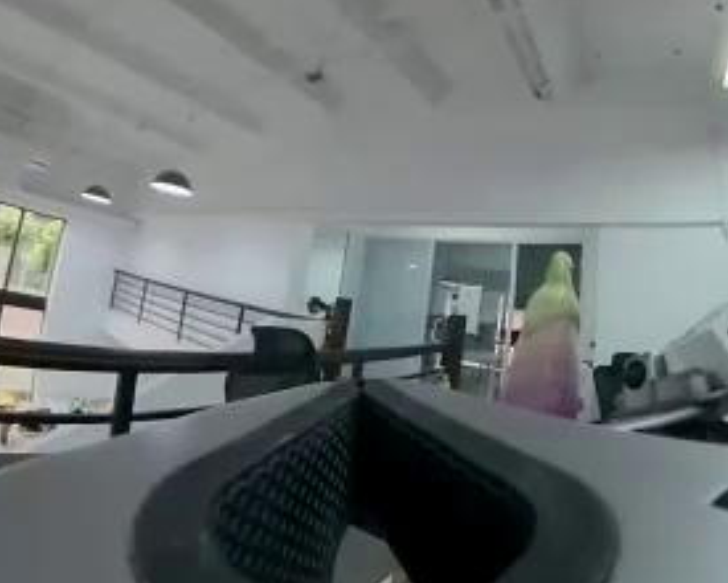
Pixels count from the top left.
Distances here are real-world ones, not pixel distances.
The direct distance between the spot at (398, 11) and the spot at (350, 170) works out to 2.07 m.
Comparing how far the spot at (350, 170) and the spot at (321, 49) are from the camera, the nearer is the spot at (321, 49).
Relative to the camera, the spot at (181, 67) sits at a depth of 3.96 m.
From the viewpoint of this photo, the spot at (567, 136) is 3.18 m away.
